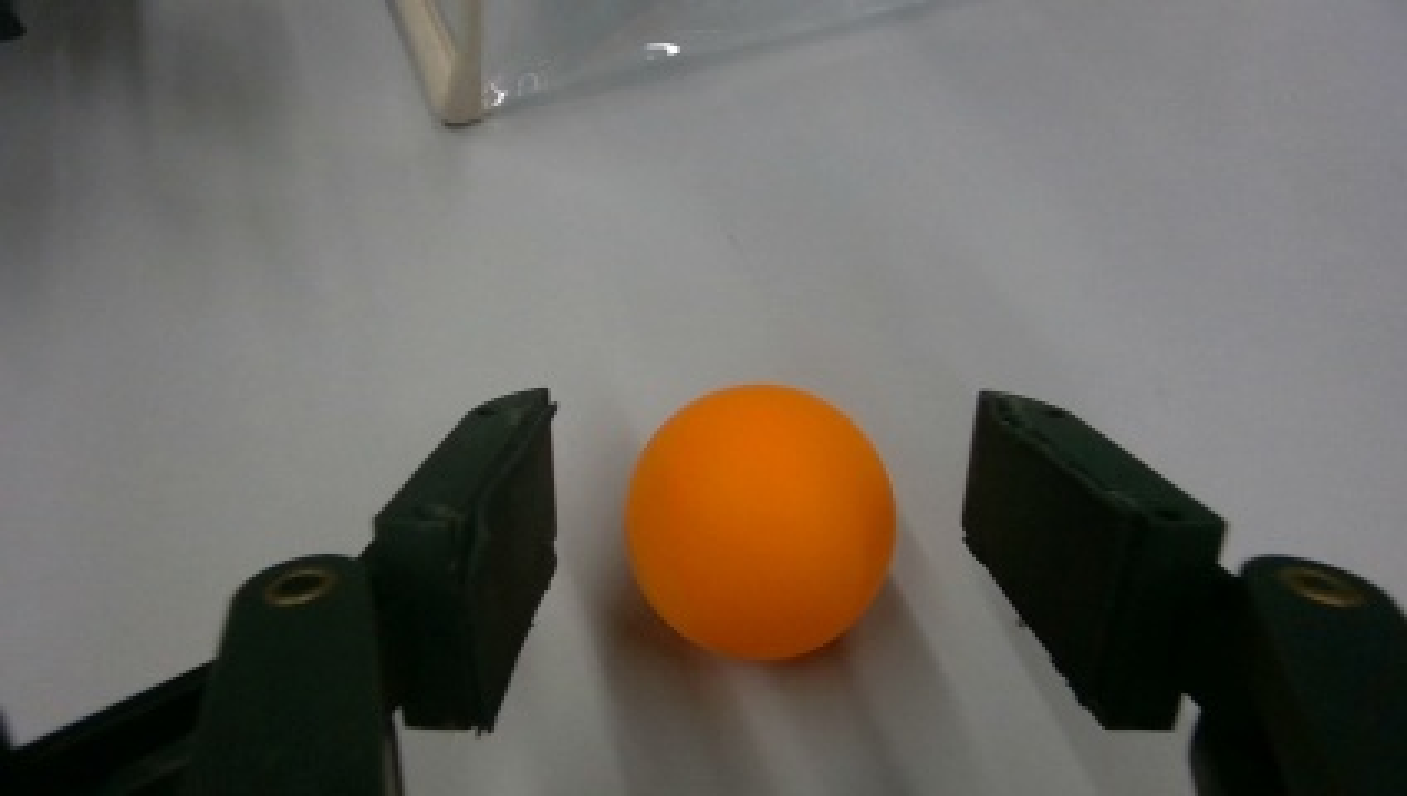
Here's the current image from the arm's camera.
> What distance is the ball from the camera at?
Estimated at 4 inches.
